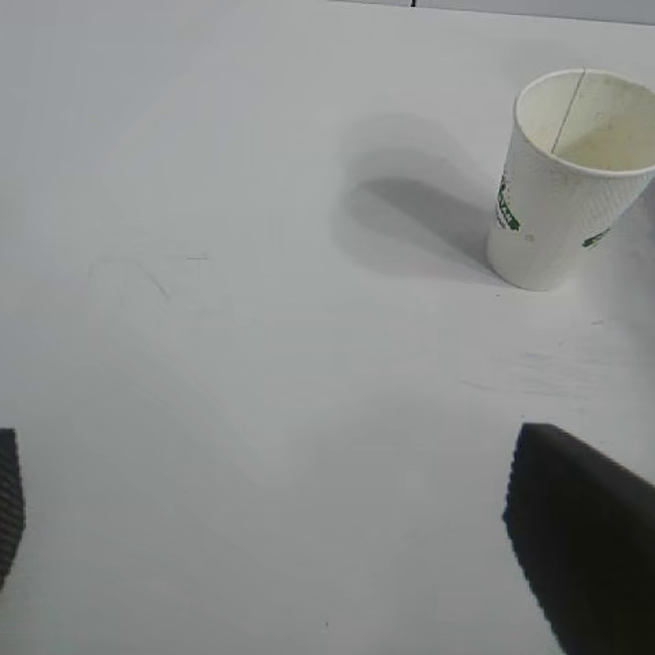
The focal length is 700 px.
The cup less wide than 5 centimeters? No.
Depth reading at the cup? 43.4 centimeters.
